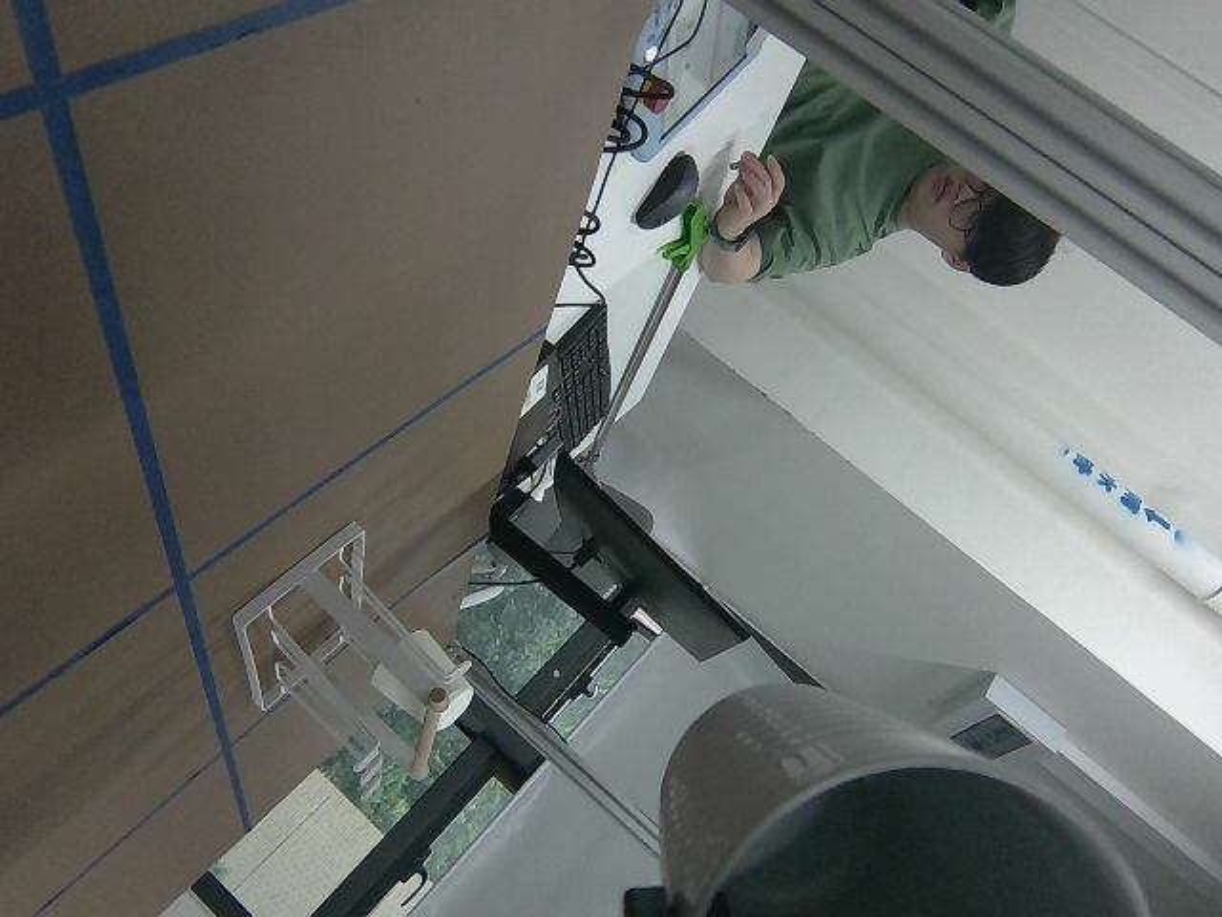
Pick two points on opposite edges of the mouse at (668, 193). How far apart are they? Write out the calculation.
True size ≈ 10.3 cm
Edge pixels: (638, 224), (696, 166)
Size in pixels = √((696 - 638)² + (224 - 166)²) = 82 px
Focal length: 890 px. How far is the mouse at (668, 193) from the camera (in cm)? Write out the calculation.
Depth = focal length · true size / size in pixels = 890 · 10.3 / 82 = 111.8 cm
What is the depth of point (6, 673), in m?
0.520
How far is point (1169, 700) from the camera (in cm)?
224.5
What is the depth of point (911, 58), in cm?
48.7
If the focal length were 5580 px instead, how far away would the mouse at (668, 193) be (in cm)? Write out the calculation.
Depth = focal length · true size / size in pixels = 5580 · 10.3 / 82 = 700.9 cm
